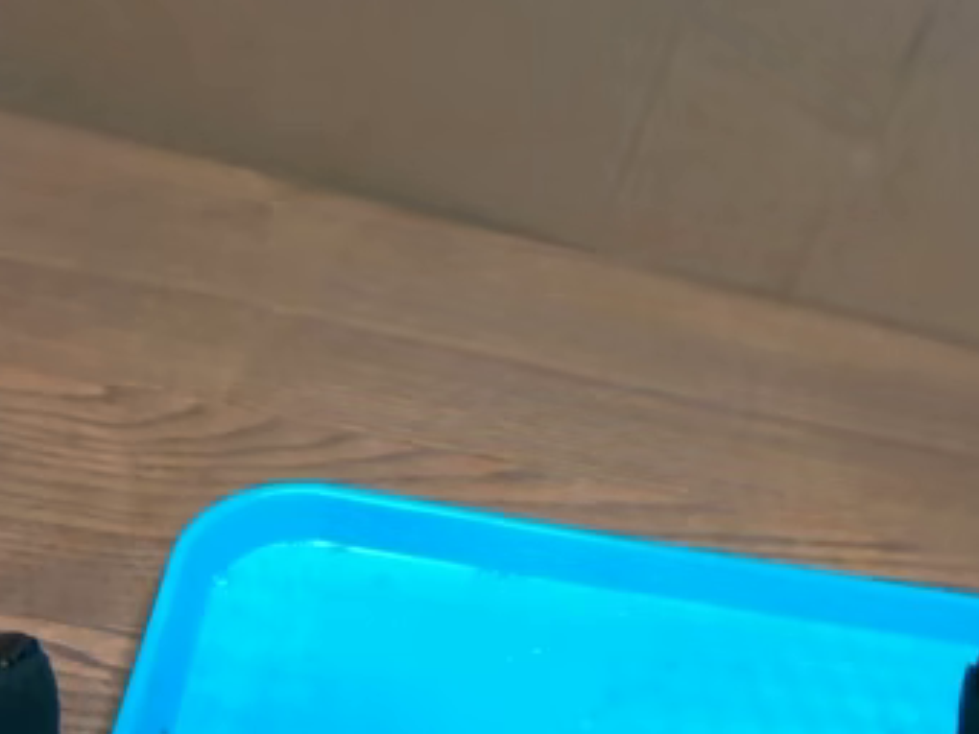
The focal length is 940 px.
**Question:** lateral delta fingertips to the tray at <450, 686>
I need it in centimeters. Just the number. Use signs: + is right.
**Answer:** -1.8

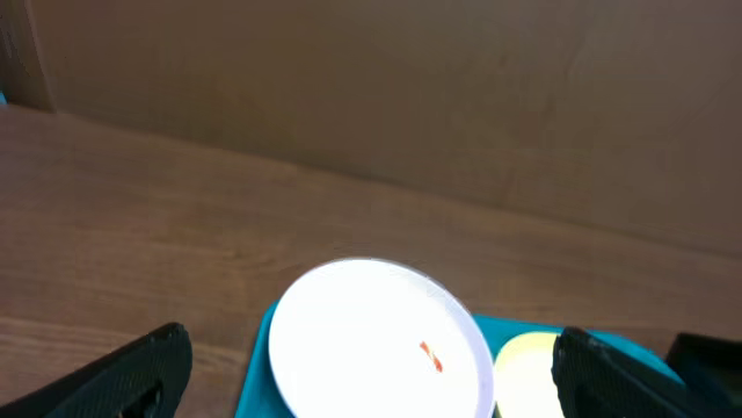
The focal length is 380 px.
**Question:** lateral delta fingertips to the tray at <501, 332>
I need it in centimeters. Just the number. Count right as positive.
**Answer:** 13.0

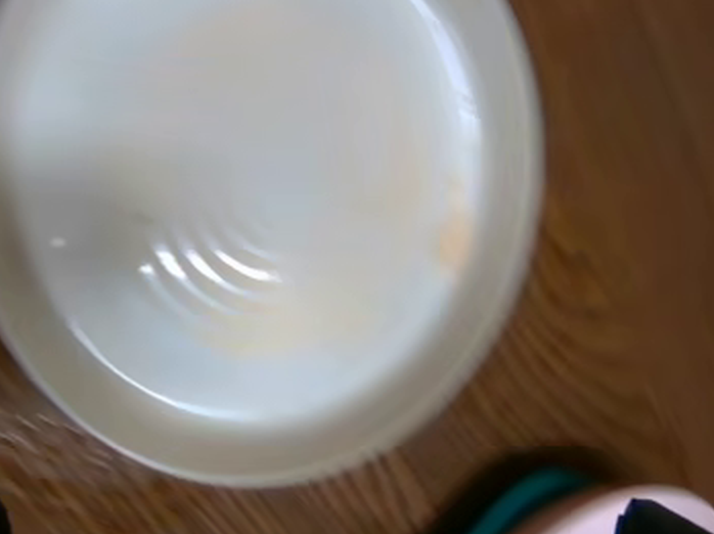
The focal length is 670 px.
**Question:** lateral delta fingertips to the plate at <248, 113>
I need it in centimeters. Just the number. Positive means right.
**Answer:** -1.9

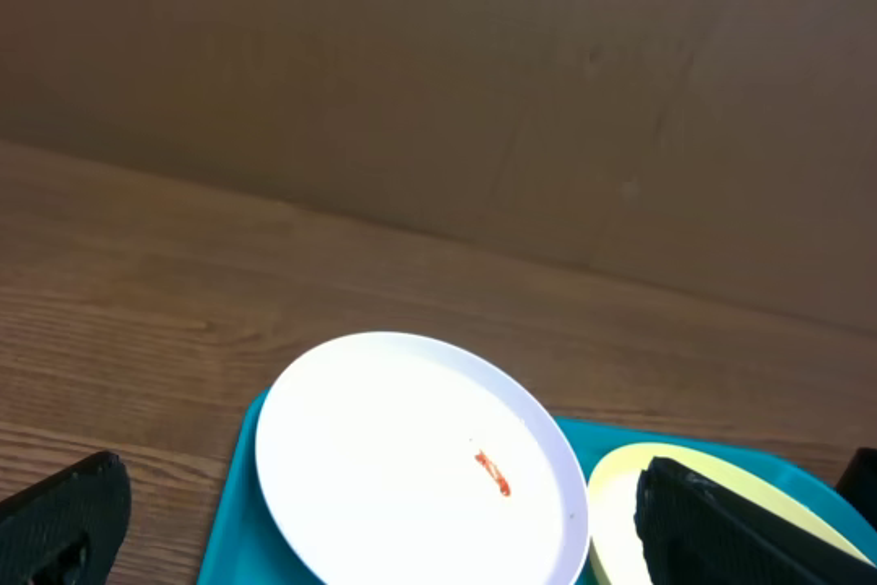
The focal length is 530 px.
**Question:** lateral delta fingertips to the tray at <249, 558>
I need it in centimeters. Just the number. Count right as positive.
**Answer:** -6.2

